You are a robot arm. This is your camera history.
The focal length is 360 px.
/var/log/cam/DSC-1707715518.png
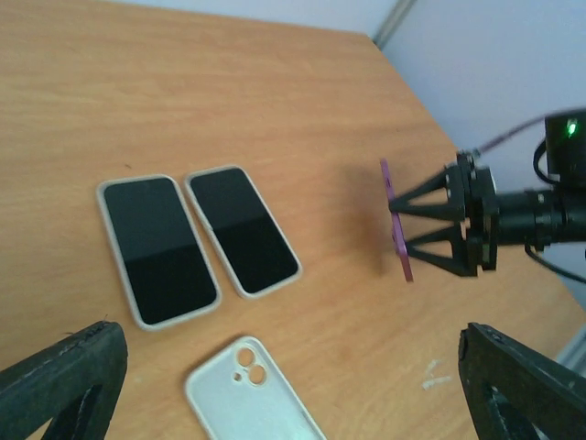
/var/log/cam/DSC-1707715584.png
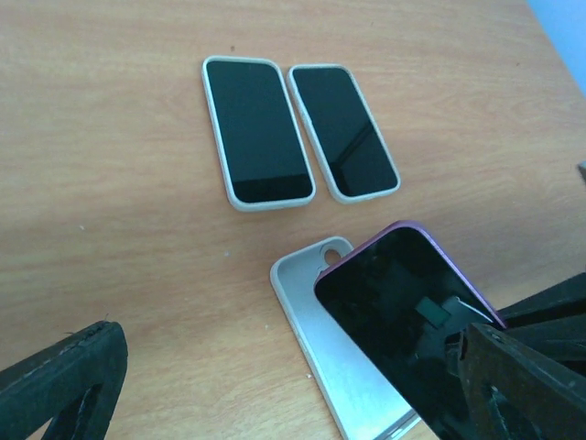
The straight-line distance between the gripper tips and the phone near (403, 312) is 10.7 centimetres.
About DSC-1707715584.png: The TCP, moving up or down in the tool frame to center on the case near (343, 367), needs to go 14.6 centimetres down.
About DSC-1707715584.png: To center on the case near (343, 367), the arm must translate right.
